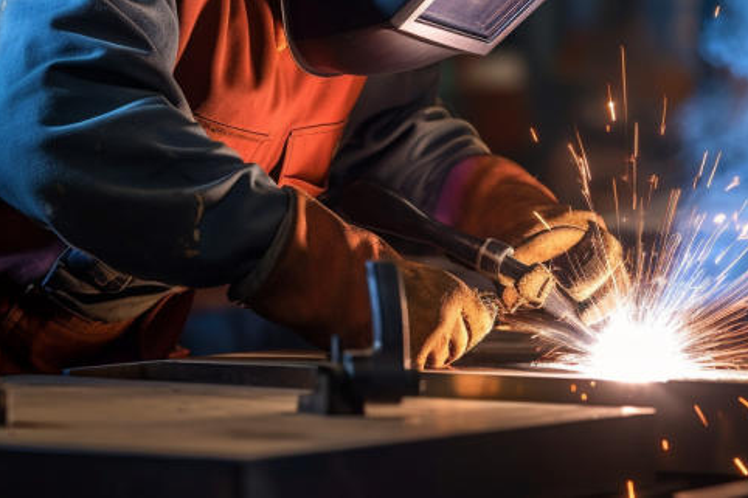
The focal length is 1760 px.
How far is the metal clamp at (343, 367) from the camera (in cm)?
134.1
